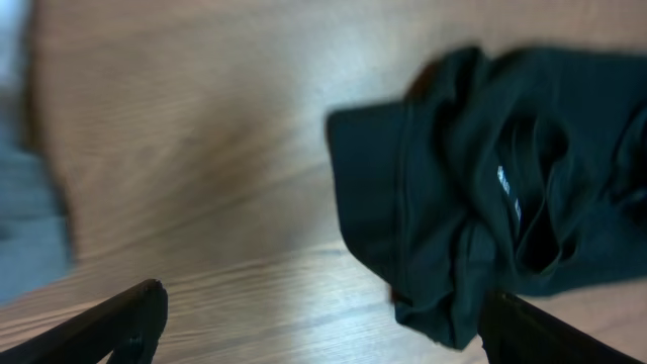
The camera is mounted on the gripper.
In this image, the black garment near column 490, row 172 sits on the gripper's right.
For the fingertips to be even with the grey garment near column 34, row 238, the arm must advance 0.130 meters.
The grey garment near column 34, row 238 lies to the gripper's left.
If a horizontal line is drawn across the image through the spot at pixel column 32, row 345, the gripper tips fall above it.
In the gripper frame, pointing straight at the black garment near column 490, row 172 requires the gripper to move down.
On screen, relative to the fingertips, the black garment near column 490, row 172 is higher.
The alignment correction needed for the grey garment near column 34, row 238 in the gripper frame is 0.217 meters left and 0.073 meters down.
